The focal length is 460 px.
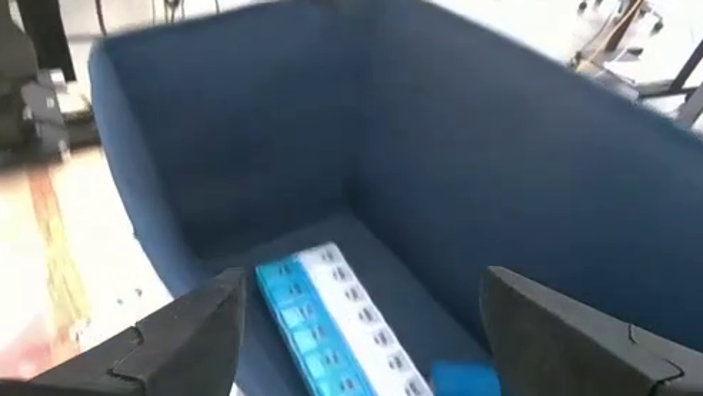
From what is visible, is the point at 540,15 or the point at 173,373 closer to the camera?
the point at 173,373

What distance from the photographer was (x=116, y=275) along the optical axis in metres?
0.464

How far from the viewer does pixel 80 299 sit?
1.430ft

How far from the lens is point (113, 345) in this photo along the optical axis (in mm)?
65

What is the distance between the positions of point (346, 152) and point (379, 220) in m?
0.087

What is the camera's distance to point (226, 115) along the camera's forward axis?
40.1cm

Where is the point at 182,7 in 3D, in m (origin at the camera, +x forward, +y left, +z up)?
(1.377, 0.515, 0.576)

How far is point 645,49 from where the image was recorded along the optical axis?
11.451 feet

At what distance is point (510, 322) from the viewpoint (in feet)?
0.308

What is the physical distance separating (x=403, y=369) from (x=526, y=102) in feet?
0.778

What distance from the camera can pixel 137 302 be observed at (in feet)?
1.305

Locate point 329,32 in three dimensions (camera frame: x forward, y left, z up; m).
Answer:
(0.418, 0.021, 0.149)

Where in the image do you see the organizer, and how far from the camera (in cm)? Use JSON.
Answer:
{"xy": [337, 350], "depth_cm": 39.9}

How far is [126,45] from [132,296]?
0.217 meters

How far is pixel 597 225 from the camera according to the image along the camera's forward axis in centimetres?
32.9

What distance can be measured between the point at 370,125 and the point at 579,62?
322.0cm

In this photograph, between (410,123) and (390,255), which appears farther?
(390,255)

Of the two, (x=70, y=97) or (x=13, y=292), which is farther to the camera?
(x=70, y=97)
